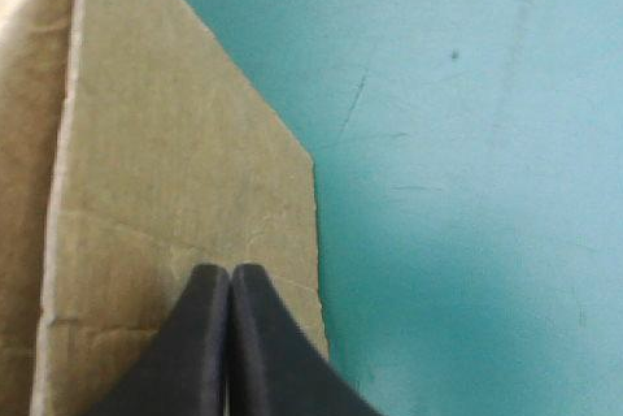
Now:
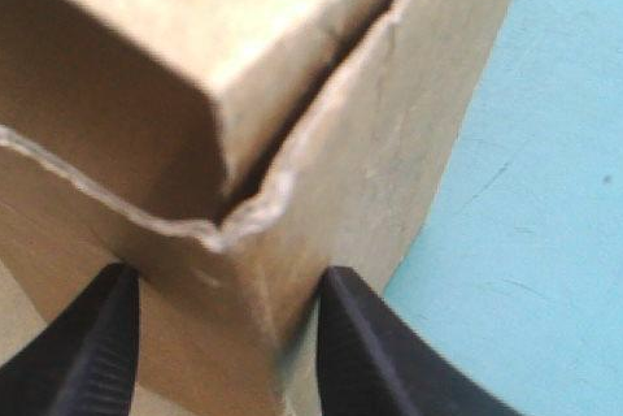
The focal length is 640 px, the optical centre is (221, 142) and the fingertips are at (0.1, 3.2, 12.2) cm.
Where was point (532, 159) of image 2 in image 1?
[384, 63]
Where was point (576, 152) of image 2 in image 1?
[420, 40]
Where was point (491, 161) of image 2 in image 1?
[349, 82]
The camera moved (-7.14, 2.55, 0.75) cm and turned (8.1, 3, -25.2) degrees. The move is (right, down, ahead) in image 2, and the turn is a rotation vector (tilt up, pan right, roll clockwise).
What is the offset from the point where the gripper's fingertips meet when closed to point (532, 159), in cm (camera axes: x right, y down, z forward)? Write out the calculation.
In image 1: (384, 63)
Lens distortion: small
Without the rotation = (384, 63) rotated by (-8.1, -3, 25.2) degrees = (348, 220)
Shift in x = 348 − 532 = -184 px
Pixels from centre = 348 − 221 = 127 px
Depth = (focal length × move right − pixels from centre × move ahead) / shift = (640 × (-7.14) − 127 × 0.75) / (-184) = (-4569.6 − 95.25) / (-184) = -4664.85 / (-184) = 25.4 cm
Right of the camera = (x − centre x) × depth / focal length = (532 − 221) × 25.4 / 640 = 12.3 cm
Down from the camera = (y − centre y) × depth / focal length = (159 − 142) × 25.4 / 640 = 0.7 cm
From the fingertips = (right, down, depth) − fingertips = (12.3, 0.7, 25.4) − (0.1, 3.2, 12.2) = (12.2, -2.5, 13.2) cm
Is that point where the fingertips would close? no
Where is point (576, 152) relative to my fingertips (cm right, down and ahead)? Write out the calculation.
In image 1: (420, 40)
Lens distortion: small
Without the rotation = (420, 40) rotated by (-8.1, -3, 25.2) degrees = (389, 214)
Shift in x = 389 − 576 = -187 px
Pixels from centre = 389 − 221 = 168 px
Depth = (focal length × move right − pixels from centre × move ahead) / shift = (640 × (-7.14) − 168 × 0.75) / (-187) = (-4569.6 − 126) / (-187) = -4695.6 / (-187) = 25.1 cm
Right of the camera = (x − centre x) × depth / focal length = (576 − 221) × 25.1 / 640 = 13.9 cm
Down from the camera = (y − centre y) × depth / focal length = (152 − 142) × 25.1 / 640 = 0.4 cm
From the fingertips = (right, down, depth) − fingertips = (13.9, 0.4, 25.1) − (0.1, 3.2, 12.2) = (13.8, -2.8, 12.9) cm
Is that point where the fingertips would close? no
